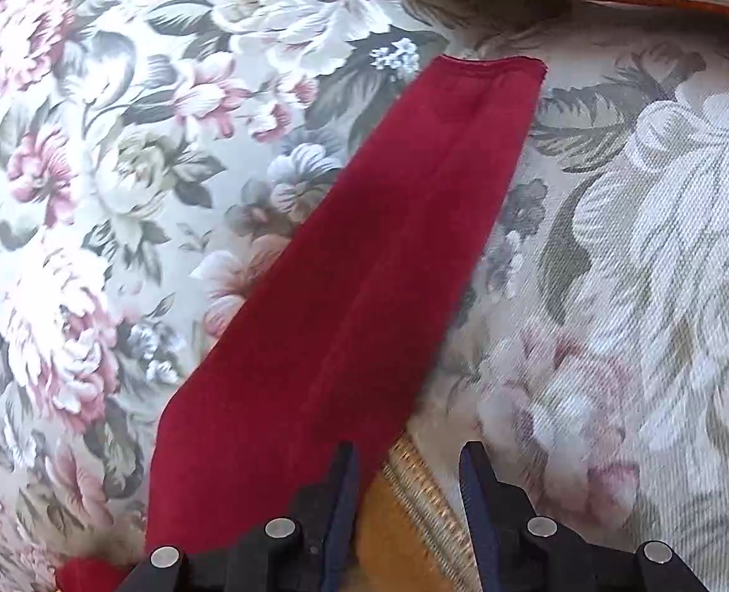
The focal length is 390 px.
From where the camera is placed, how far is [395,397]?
0.154 meters

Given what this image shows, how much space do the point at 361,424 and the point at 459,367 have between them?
46mm

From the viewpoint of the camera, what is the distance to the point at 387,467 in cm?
15.5

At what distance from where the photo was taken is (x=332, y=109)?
0.183 meters

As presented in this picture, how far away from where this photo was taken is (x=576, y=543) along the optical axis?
0.190 feet

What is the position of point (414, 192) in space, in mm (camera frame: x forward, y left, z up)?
(167, -21, 46)

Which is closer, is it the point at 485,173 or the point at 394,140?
the point at 485,173

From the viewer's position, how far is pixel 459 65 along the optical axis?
6.63 inches

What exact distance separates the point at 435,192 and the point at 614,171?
2.88 inches

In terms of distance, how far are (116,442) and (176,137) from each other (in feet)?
0.600

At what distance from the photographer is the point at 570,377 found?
0.104 meters

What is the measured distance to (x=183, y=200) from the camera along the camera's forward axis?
186 mm

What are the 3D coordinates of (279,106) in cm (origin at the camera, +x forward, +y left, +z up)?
(18.2, 4.5, 9.9)

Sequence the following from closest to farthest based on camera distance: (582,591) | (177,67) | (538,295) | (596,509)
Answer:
(582,591), (596,509), (538,295), (177,67)

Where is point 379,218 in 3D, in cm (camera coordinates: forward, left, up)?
(17.3, -0.6, 3.5)

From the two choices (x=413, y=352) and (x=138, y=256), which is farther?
(x=138, y=256)

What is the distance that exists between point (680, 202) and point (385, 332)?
4.69 inches

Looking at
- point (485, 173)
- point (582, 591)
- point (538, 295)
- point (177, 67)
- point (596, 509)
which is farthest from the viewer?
point (177, 67)

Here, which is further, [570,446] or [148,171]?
[148,171]

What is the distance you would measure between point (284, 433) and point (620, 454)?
13.0 centimetres

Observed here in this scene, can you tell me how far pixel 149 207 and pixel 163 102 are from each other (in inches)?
2.40

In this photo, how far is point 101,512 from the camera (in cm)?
20.3

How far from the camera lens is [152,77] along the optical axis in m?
0.174
